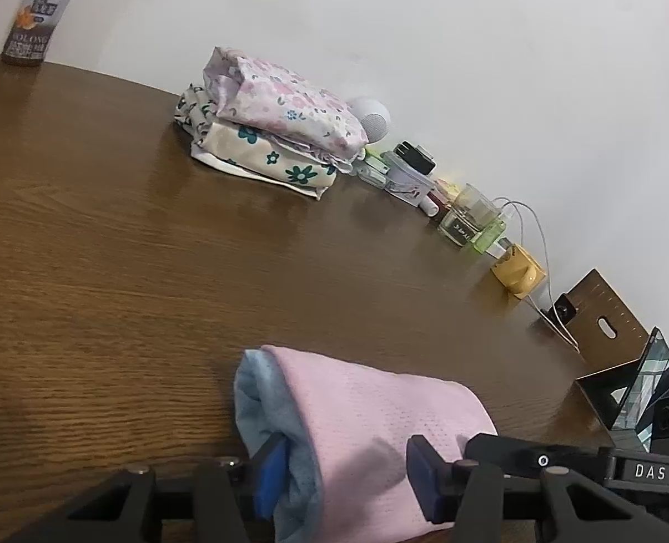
<question>What's the 3D distance the spot at (330, 158) to the spot at (362, 467) in centimetres?</question>
<answer>36.6 cm</answer>
<question>What's the 3D distance the spot at (281, 75) to the spot at (373, 251) in centimetres?</question>
<answer>22.2 cm</answer>
<question>What's the 3D distance the spot at (221, 77) to the spot at (371, 188) in centimetres?</question>
<answer>38.9 cm</answer>
<question>Give me the range from the camera to the spot at (330, 158). I need it in centimetres.</question>
<answer>44.6 cm</answer>
<question>Depth comparison between the spot at (221, 77) and the spot at (373, 251): which is farther?</question>
<answer>the spot at (373, 251)</answer>
<question>the depth at the spot at (362, 467) in centimetres?</question>
<answer>13.7 cm</answer>
<question>Camera distance of the spot at (371, 188) in centimetres?</question>
<answer>70.6 cm</answer>
<question>How much distance separates the camera from the spot at (281, 75) in centimetres?</question>
<answer>40.2 cm</answer>
